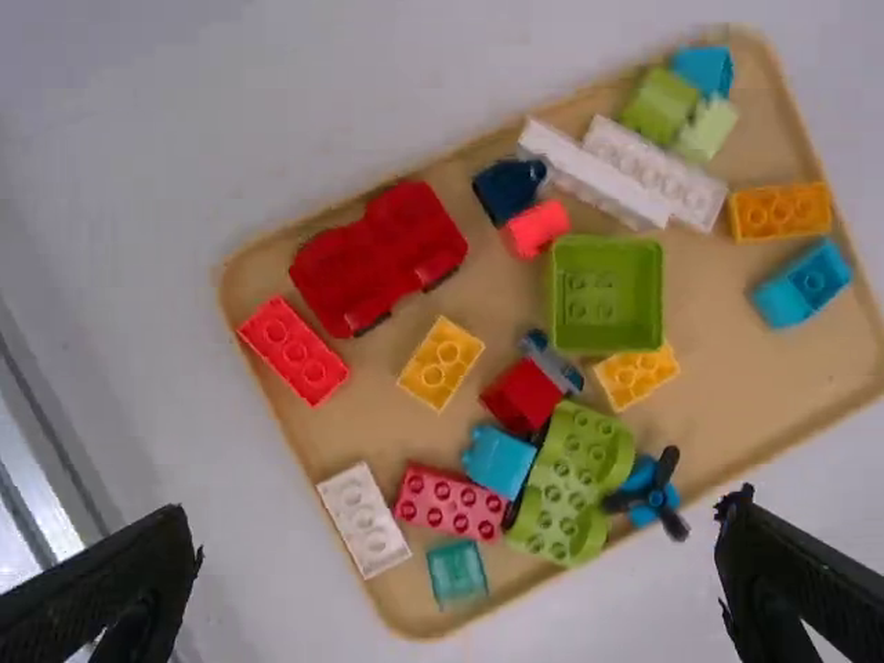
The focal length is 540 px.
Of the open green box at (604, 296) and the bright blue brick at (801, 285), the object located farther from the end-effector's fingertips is the bright blue brick.
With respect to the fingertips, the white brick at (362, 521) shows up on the left side of the frame.
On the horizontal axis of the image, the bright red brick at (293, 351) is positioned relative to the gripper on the left.
